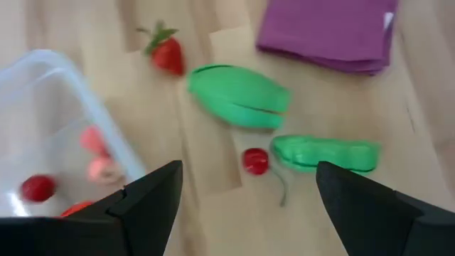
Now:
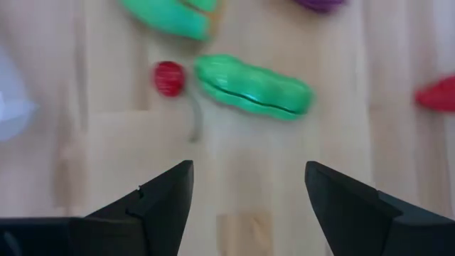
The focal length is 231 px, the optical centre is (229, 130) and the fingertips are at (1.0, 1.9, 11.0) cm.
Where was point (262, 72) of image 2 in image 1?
[331, 143]
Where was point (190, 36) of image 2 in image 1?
[267, 127]
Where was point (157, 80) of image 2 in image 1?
[246, 164]
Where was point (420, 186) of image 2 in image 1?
out of view
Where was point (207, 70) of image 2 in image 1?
[286, 151]
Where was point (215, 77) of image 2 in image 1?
[294, 156]
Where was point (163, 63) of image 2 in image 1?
[248, 150]
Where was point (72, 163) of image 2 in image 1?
[194, 237]
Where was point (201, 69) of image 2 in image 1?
[280, 150]
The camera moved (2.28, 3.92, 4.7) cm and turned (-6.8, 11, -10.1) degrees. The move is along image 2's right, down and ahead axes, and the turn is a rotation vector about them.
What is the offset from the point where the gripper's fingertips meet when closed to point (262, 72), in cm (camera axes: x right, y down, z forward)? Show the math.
In image 1: (331, 143)
Lens distortion: small
With the camera's turn undone = (331, 143) rotated by (6.8, -11, 10.1) degrees = (280, 128)
Parallax in y = 128 − 72 = 56 px
Pixels from centre = 128 − 130 = -2 px
Depth = (focal length × move down − pixels from centre × move ahead) / parallax = (231 × 3.92 − (-2) × 4.7) / 56 = (905.52 − (-9.4)) / 56 = 914.92 / 56 = 16.3 cm
Right of the camera = (x − centre x) × depth / focal length = (262 − 229) × 16.3 / 231 = 2.3 cm
Down from the camera = (y − centre y) × depth / focal length = (72 − 130) × 16.3 / 231 = -4.1 cm
From the fingertips = (right, down, depth) − fingertips = (2.3, -4.1, 16.3) − (1.0, 1.9, 11.0) = (1.3, -6.0, 5.3) cm
Between the fingers? no
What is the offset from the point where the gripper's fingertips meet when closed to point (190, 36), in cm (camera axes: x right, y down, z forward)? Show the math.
In image 1: (267, 127)
Lens distortion: small
With the camera's turn undone = (267, 127) rotated by (6.8, -11, 10.1) degrees = (225, 102)
Parallax in y = 102 − 36 = 66 px
Pixels from centre = 102 − 130 = -28 px
Depth = (focal length × move down − pixels from centre × move ahead) / parallax = (231 × 3.92 − (-28) × 4.7) / 66 = (905.52 − (-131.6)) / 66 = 1037.12 / 66 = 15.7 cm
Right of the camera = (x − centre x) × depth / focal length = (190 − 229) × 15.7 / 231 = -2.7 cm
Down from the camera = (y − centre y) × depth / focal length = (36 − 130) × 15.7 / 231 = -6.4 cm
From the fingertips = (right, down, depth) − fingertips = (-2.7, -6.4, 15.7) − (1.0, 1.9, 11.0) = (-3.7, -8.3, 4.7) cm
Between the fingers? no
